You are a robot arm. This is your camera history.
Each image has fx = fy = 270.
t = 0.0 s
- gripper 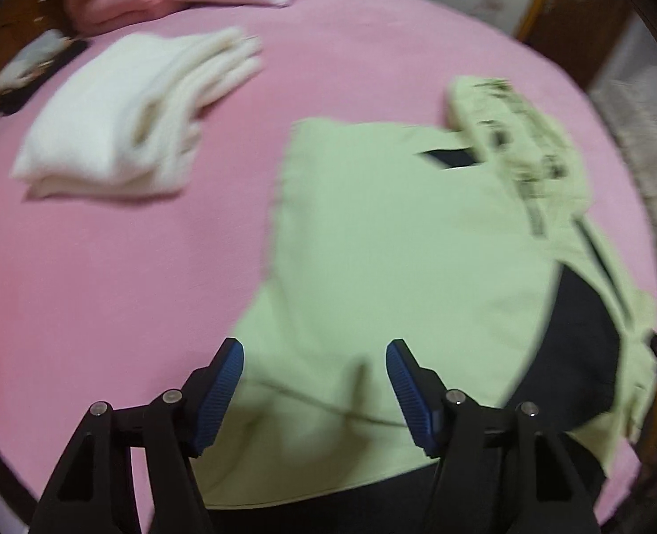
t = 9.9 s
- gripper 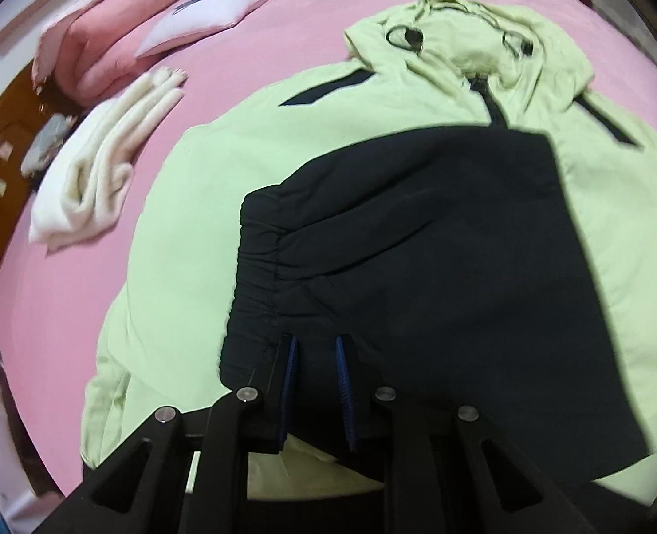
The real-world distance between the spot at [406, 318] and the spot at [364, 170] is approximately 85 mm.
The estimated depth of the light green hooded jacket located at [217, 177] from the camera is 182 mm.
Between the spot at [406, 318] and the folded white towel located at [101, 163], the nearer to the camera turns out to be the spot at [406, 318].
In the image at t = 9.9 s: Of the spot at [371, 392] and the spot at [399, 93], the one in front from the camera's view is the spot at [371, 392].
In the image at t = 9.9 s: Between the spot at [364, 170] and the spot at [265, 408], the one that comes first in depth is the spot at [265, 408].
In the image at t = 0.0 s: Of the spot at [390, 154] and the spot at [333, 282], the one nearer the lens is the spot at [333, 282].
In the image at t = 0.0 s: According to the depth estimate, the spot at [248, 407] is 163 mm from the camera.
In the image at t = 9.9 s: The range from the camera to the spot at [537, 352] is 103 mm.
